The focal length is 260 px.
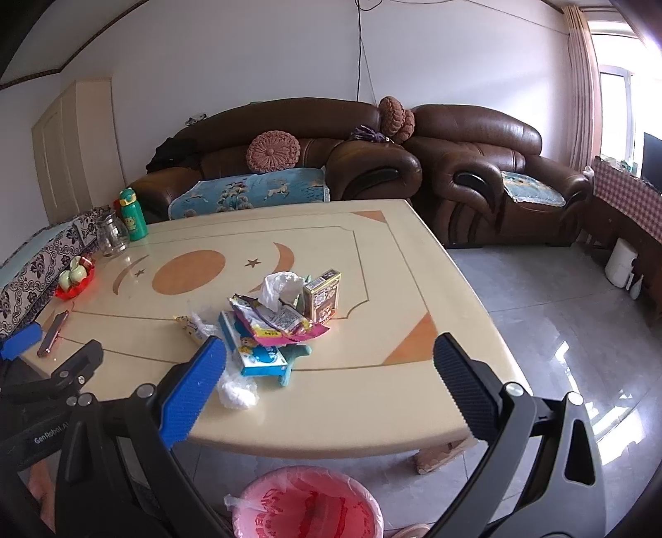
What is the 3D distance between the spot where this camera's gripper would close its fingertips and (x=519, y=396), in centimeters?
9.3

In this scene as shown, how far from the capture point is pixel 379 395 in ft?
0.963

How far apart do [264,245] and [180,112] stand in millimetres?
2027

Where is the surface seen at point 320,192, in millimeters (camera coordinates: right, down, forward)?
(-56, -363, 1211)

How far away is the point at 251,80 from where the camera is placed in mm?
1566

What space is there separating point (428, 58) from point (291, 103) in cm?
119.5

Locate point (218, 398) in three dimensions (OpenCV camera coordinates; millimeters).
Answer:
(-155, 181, 291)

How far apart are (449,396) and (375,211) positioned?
2.023 feet

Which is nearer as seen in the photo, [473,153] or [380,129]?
[473,153]

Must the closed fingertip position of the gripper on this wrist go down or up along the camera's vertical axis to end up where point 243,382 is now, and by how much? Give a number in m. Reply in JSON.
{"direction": "down", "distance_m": 0.104}

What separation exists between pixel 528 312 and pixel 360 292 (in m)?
1.029

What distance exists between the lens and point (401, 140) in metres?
1.626

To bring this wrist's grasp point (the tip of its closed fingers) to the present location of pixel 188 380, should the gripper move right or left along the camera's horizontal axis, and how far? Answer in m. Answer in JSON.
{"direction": "left", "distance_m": 0.055}

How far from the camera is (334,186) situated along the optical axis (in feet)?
4.081

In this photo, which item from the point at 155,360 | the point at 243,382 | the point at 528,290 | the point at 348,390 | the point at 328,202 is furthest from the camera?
the point at 528,290

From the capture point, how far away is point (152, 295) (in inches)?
19.13

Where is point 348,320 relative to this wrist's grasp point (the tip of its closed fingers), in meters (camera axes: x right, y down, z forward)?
(0.027, 0.053, 0.282)

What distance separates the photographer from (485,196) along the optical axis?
123.1 cm

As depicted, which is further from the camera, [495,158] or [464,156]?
[495,158]

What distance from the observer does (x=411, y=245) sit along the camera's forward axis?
1.970ft

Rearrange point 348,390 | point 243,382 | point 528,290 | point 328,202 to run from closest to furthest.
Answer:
point 243,382
point 348,390
point 328,202
point 528,290

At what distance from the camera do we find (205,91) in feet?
5.193

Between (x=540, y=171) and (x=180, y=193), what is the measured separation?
2641mm

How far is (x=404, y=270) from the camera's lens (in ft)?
1.692

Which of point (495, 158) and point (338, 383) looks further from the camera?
point (495, 158)

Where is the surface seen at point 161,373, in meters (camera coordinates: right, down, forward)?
(-0.272, 0.172, 0.316)

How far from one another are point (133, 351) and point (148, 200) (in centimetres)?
130.7
